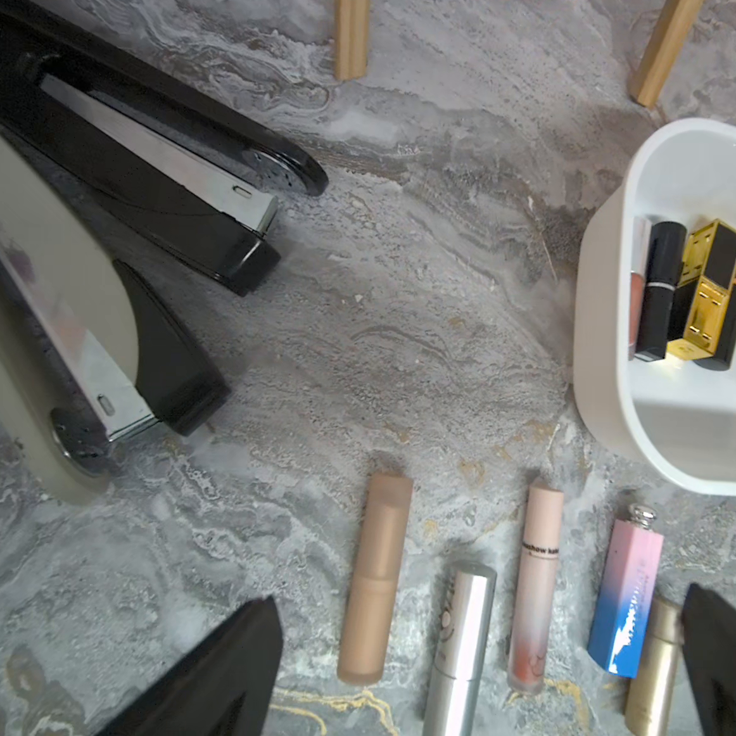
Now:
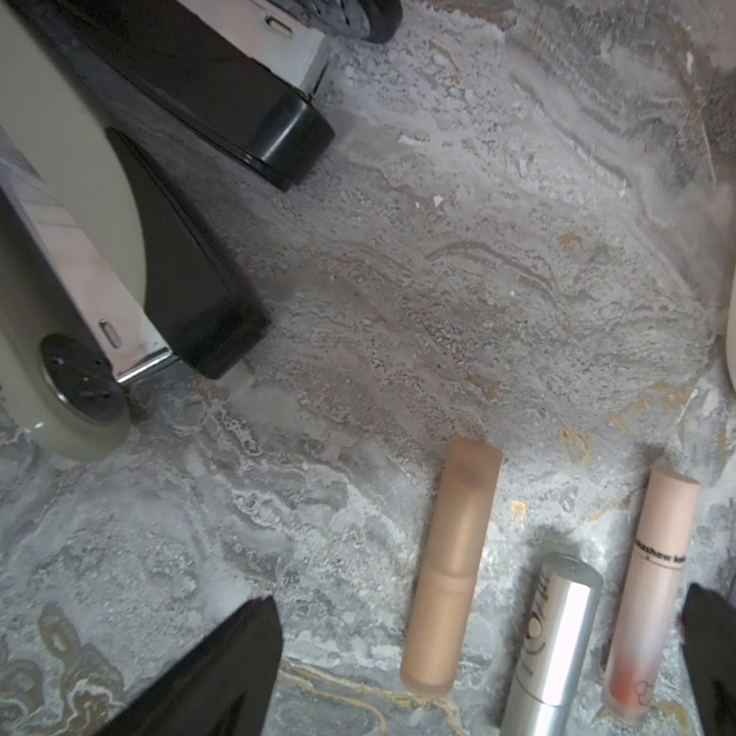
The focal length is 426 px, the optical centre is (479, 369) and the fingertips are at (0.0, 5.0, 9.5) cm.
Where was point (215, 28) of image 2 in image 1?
[197, 194]
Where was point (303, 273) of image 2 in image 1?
[255, 354]
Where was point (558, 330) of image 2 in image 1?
[453, 386]
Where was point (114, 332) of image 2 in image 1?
[108, 403]
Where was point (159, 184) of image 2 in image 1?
[149, 293]
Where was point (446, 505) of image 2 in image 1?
[371, 524]
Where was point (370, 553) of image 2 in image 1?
[310, 574]
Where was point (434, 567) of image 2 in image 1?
[363, 575]
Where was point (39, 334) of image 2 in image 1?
[49, 407]
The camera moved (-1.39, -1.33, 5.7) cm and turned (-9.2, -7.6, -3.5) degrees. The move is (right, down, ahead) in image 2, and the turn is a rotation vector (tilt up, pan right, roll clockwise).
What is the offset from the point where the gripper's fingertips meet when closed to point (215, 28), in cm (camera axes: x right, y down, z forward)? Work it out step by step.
Same point in image 1: (197, 194)
Lens distortion: small
With the camera's turn undone = (197, 194) rotated by (9.2, 7.6, 3.5) degrees = (266, 109)
Parallax in y = 109 - 28 = 81 px
Pixels from centre = 109 - 369 = -260 px
Depth = (focal length * move down - pixels from centre * move ahead) / parallax = (426 * (-1.33) - (-260) * 5.7) / 81 = (-566.58 - (-1482)) / 81 = 915.42 / 81 = 11.3 cm
Right of the camera: about -7.0 cm
Down from the camera: about -8.5 cm
Offset = (right, down, depth) - fingertips = (-7.0, -8.5, 11.3) - (0.0, 5.0, 9.5) = (-7.0, -13.5, 1.8) cm
Would closing now pinch that exact spot? no
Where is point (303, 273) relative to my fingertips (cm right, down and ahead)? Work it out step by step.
Same point in image 1: (255, 354)
Lens distortion: small
With the camera's turn undone = (255, 354) rotated by (9.2, 7.6, 3.5) degrees = (322, 276)
Parallax in x = 322 - 303 = 19 px
Pixels from centre = 322 - 479 = -157 px
Depth = (focal length * move right - pixels from centre * move ahead) / parallax = (426 * (-1.39) - (-157) * 5.7) / 19 = (-592.14 - (-894.9)) / 19 = 302.76 / 19 = 15.9 cm
Right of the camera: about -6.6 cm
Down from the camera: about -3.4 cm
Offset = (right, down, depth) - fingertips = (-6.6, -3.4, 15.9) - (0.0, 5.0, 9.5) = (-6.6, -8.4, 6.4) cm
Would closing now pinch that exact spot? no
